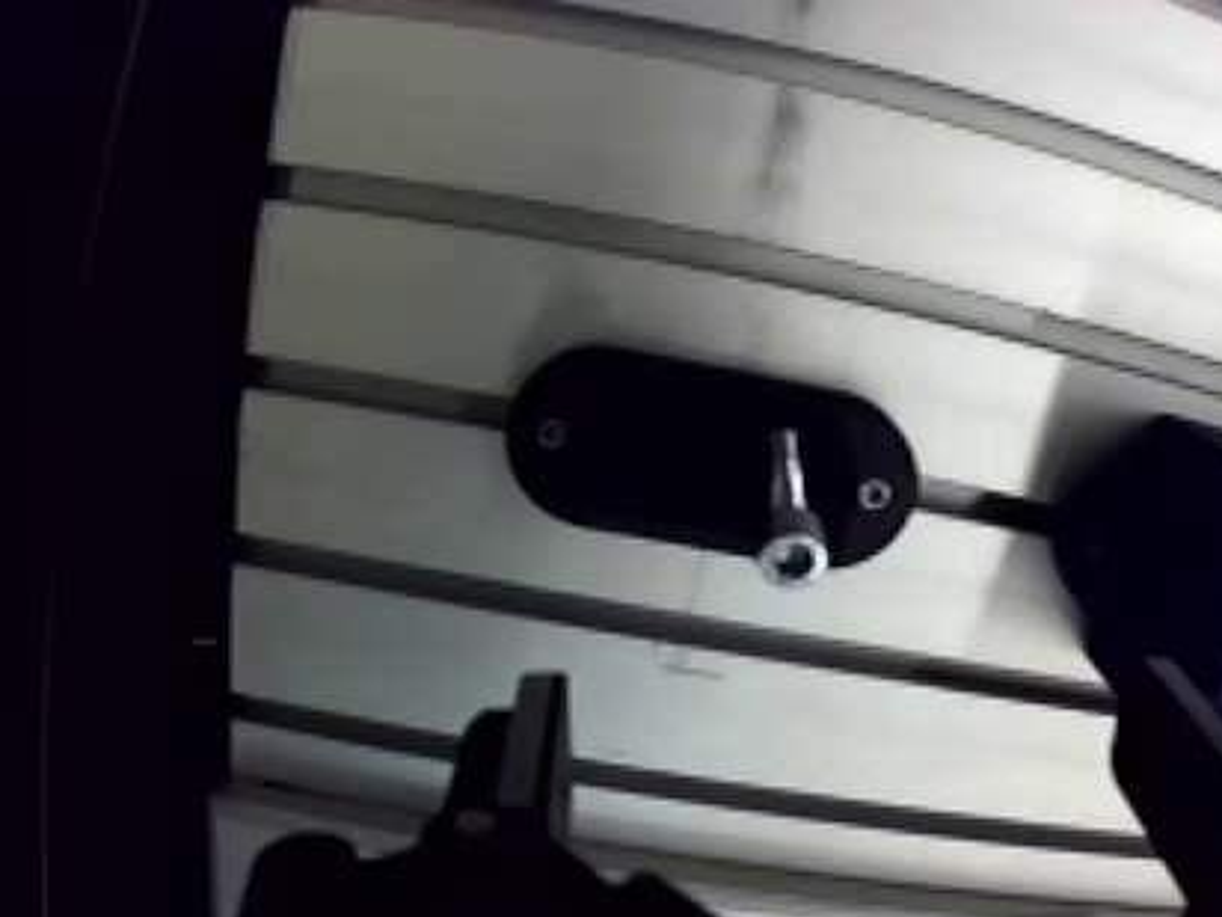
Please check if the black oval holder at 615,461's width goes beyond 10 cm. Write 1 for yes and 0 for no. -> 0
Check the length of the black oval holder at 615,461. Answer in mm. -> approximately 106 mm
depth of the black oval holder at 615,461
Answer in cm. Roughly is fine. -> approximately 28 cm
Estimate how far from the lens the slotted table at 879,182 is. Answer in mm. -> approximately 264 mm
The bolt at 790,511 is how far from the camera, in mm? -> approximately 250 mm
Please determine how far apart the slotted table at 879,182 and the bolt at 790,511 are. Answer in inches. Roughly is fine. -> approximately 3 in
